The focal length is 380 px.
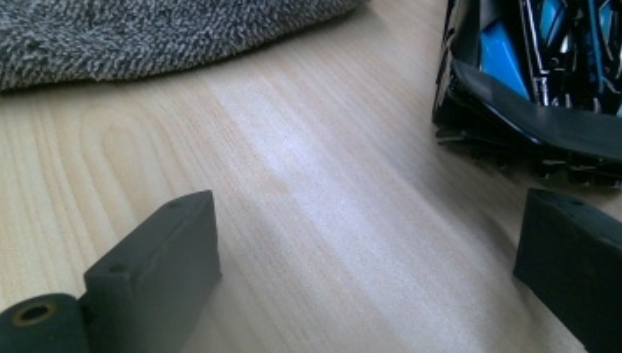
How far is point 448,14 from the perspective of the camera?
0.464 feet

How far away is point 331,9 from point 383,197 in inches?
3.07

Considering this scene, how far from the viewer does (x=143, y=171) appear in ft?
0.40

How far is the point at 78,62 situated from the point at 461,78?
0.407ft

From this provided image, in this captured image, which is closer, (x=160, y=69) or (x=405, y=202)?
(x=405, y=202)

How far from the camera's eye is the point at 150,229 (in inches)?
2.85

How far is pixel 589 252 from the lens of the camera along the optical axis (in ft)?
0.21

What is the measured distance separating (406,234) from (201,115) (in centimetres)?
7.9

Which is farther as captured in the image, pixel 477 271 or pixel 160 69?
pixel 160 69

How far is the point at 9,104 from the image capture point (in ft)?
0.46

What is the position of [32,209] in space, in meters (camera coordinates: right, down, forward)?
(-0.082, 0.010, 0.118)

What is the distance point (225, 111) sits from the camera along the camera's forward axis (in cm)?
13.2

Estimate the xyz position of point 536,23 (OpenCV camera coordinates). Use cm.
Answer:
(6.3, -4.2, 10.3)

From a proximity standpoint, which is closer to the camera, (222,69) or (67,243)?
(67,243)

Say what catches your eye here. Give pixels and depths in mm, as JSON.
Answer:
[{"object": "cloth", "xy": [137, 23], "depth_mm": 144}]

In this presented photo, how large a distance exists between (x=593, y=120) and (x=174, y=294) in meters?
0.10

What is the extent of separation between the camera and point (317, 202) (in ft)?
0.37

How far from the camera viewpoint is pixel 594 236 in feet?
0.20
